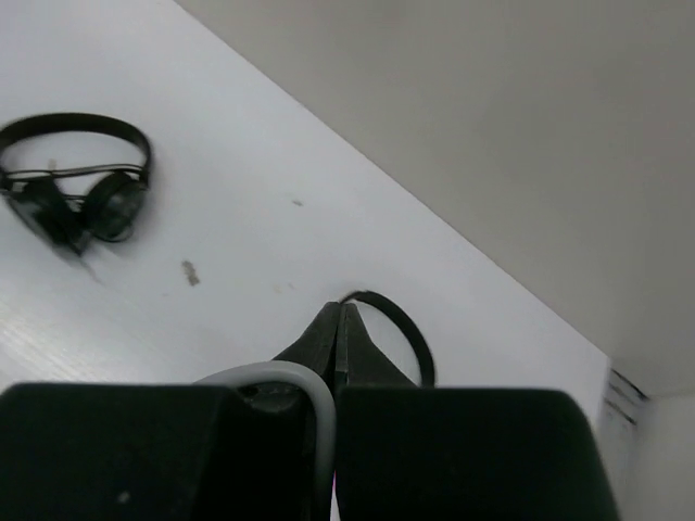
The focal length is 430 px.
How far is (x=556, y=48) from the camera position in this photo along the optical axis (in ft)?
1.339

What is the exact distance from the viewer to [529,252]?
605 millimetres

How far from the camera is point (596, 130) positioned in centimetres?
44.1

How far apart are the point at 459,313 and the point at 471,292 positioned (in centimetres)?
4.2

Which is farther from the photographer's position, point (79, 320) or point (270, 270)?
point (270, 270)

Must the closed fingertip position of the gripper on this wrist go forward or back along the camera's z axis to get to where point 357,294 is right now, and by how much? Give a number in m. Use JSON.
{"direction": "forward", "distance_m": 0.356}

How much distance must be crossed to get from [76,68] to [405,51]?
40.5 centimetres

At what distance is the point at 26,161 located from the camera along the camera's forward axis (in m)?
0.451

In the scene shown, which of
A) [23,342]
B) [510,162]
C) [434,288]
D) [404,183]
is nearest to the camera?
[23,342]

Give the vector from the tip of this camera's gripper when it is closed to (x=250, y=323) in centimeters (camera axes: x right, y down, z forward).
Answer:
(-11.3, 5.5, 32.4)

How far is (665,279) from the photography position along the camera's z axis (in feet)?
1.701

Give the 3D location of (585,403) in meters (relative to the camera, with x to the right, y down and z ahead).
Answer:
(0.329, 0.210, 0.608)

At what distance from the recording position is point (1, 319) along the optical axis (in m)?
0.387

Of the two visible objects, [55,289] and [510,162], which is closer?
[55,289]

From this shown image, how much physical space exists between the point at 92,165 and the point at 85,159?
0.45 inches

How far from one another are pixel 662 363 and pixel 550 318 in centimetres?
16.5

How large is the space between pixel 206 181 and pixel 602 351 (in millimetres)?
633

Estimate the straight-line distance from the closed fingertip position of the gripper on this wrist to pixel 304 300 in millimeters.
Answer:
366

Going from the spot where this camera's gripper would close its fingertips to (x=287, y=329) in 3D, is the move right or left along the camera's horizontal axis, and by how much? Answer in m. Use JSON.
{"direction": "left", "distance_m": 0.074}

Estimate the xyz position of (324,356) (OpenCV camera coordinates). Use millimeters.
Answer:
(-7, 22, 94)

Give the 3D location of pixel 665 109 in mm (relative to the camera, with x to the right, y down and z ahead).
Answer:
(289, -139, 396)

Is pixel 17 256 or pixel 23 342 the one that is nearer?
pixel 23 342

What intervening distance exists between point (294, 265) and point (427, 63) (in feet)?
0.932

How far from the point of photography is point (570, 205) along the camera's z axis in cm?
51.9

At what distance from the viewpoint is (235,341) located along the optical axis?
45.8cm

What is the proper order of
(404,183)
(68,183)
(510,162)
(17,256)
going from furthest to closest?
(404,183) → (510,162) → (68,183) → (17,256)

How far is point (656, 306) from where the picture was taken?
552 mm
